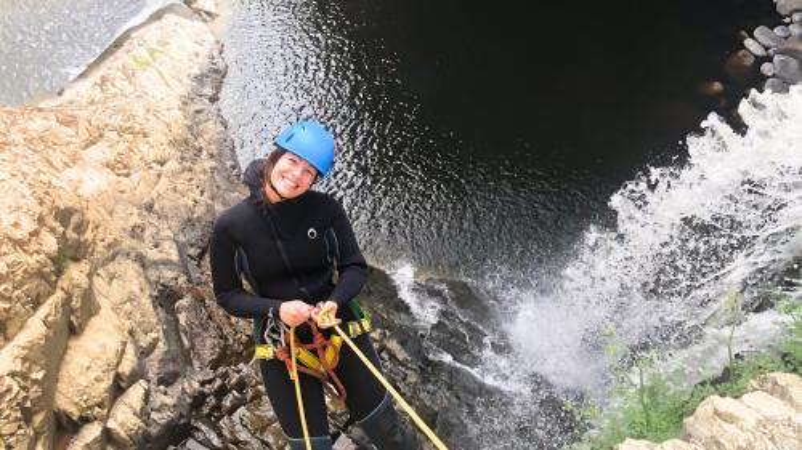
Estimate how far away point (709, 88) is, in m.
10.422
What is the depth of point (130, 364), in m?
5.254
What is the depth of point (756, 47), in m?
11.195
